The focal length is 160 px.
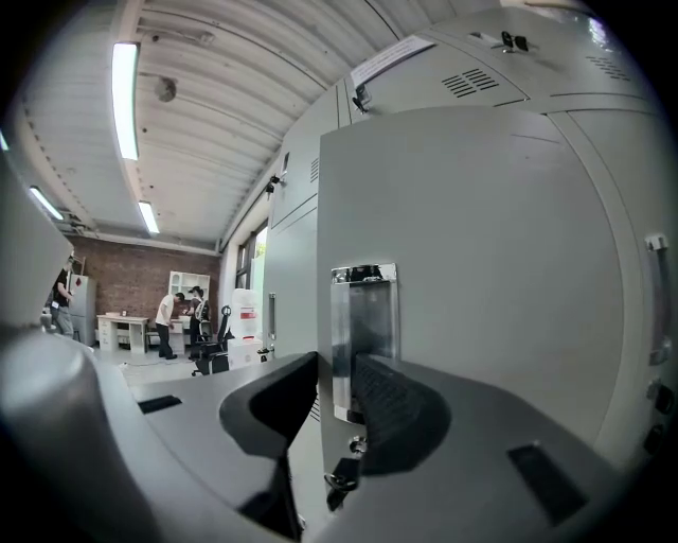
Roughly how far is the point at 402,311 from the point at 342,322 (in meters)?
0.040

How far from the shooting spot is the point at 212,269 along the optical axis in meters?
3.461

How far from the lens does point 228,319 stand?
6.616ft

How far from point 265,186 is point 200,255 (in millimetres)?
3018

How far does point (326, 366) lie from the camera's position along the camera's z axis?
0.338 feet

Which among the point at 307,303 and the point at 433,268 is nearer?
the point at 433,268

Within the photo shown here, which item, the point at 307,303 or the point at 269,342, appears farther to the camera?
the point at 269,342

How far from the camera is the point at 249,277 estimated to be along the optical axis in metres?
2.650

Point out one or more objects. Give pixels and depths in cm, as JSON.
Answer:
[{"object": "handle", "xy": [363, 317], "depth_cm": 10.3}]

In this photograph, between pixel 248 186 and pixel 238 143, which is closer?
pixel 238 143

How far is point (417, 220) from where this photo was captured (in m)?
0.100

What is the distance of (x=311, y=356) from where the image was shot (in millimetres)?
101

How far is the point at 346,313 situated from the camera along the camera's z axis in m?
0.106

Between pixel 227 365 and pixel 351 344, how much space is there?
1.984 meters

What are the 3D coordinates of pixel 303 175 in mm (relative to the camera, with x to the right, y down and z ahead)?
(-81, -225, 329)

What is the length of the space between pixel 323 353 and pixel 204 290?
455.2 centimetres

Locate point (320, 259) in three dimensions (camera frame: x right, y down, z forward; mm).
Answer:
(-13, -10, 116)

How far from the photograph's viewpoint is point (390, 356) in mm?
94
